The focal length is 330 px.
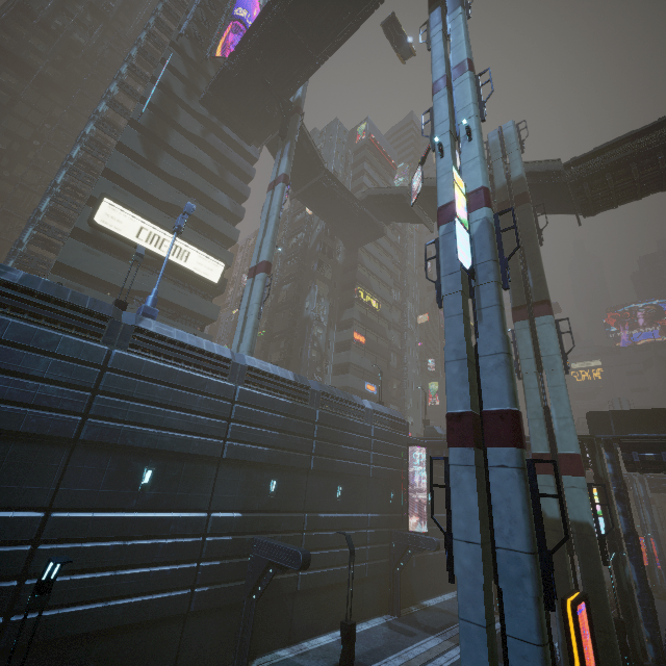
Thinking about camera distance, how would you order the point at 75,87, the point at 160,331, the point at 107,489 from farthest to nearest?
the point at 75,87
the point at 160,331
the point at 107,489

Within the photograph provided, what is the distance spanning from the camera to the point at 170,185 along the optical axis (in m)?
30.0

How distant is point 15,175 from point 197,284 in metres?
36.1

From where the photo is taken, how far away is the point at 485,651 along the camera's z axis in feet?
27.2

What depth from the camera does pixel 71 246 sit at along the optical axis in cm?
2336

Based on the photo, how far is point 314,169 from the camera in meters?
36.6

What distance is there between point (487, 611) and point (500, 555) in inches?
57.9

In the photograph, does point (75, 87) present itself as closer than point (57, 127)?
No

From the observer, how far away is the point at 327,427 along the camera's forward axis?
21922mm

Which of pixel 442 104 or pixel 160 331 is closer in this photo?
pixel 160 331

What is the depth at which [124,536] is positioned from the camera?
12.7 metres

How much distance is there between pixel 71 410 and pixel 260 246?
1743 centimetres

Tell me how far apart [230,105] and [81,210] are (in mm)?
17671

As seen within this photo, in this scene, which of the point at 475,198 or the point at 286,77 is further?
the point at 286,77

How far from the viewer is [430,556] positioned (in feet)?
89.9

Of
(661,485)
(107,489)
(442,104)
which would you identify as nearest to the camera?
(107,489)

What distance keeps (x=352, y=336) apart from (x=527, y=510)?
33.4m

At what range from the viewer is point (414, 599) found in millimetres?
25031

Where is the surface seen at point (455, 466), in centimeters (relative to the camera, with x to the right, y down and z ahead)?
(379, 414, 1031)

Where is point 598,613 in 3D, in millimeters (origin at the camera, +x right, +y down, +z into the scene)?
(11546, 12179, 14461)

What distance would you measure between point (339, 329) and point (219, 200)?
68.7 feet

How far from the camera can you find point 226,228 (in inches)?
1319

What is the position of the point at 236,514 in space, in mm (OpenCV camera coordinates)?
(-4661, 8793, 16125)
